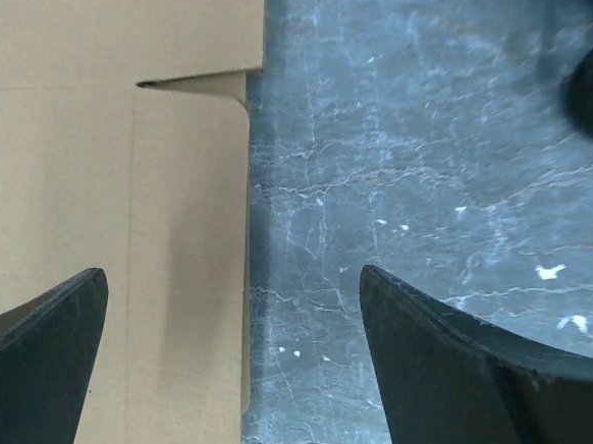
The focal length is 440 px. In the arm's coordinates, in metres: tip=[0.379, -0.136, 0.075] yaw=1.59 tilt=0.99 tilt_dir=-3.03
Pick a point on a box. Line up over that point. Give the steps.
Box: pixel (24, 122)
Spot straight below the gripper: (244, 275)
Offset right in the picture ≈ -0.112 m
Offset up in the picture ≈ 0.075 m
Picture right, in the arm's axes = (cos(yaw), sin(yaw)) = (cos(1.59), sin(1.59)) = (-0.019, 1.000)
Picture up, in the arm's axes = (-sin(yaw), cos(yaw)) = (-1.000, -0.019)
Move = offset right · picture right + offset up · picture up = -0.112 · (-0.019, 1.000) + 0.075 · (-1.000, -0.019) = (-0.073, -0.113) m
Goal = tip + move = (0.379, -0.136) + (-0.073, -0.113) = (0.306, -0.249) m
Distance to move = √((-0.073)² + (-0.113)²) = 0.135 m
Already lined up (within 0.02 m)? 0.135 ≥ 0.02, so no
